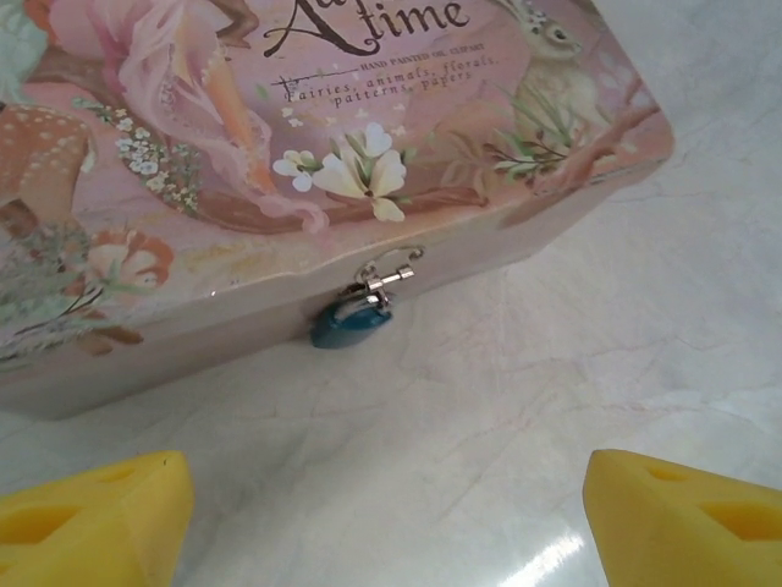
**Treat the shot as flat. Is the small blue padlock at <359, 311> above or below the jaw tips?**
Above.

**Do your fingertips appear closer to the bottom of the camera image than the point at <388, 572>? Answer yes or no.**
No.

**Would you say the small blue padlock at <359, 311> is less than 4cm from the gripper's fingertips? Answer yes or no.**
No.

